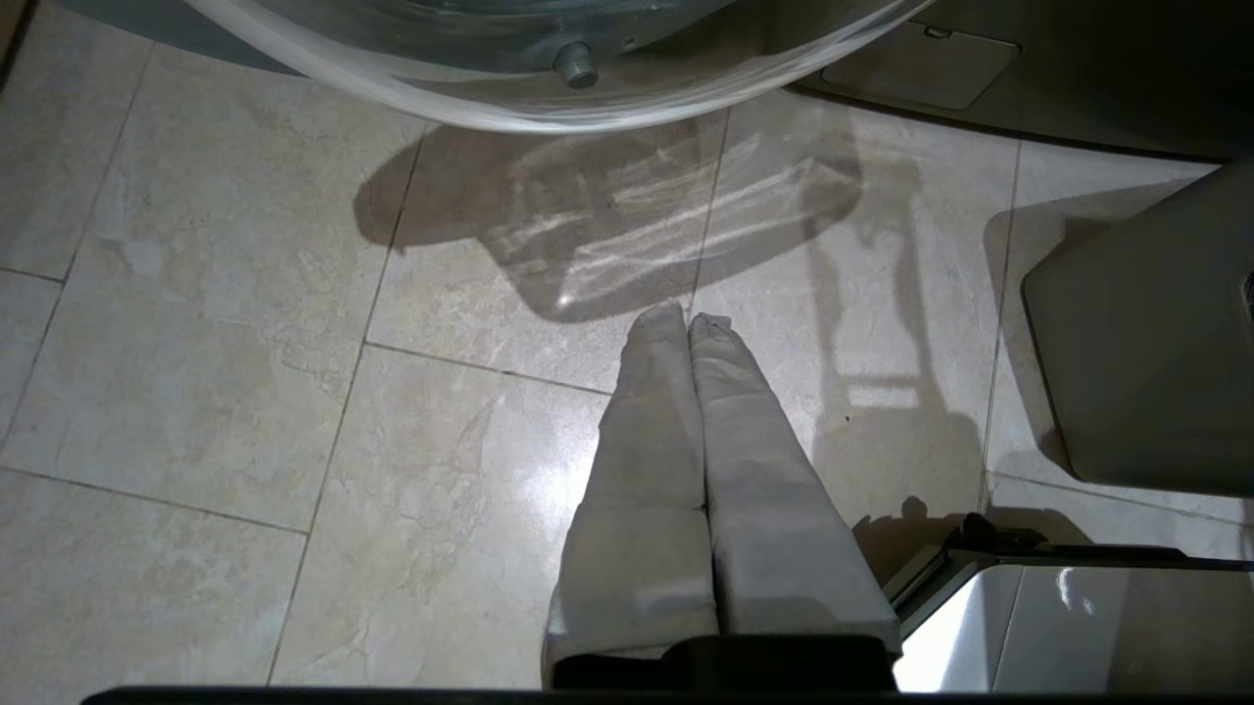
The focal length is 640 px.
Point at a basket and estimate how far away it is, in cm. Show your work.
Pixel: (1137, 343)
Edges: (1137, 213), (1137, 487)
Span in pixels = 487 - 213 = 274 px
Physical span ~ 24.8 cm
Depth = focal length * physical span / span in pixels = 640 * 24.8 / 274 = 57.9 cm
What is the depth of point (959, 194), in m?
0.708
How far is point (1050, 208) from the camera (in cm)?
70.6
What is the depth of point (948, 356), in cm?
67.6
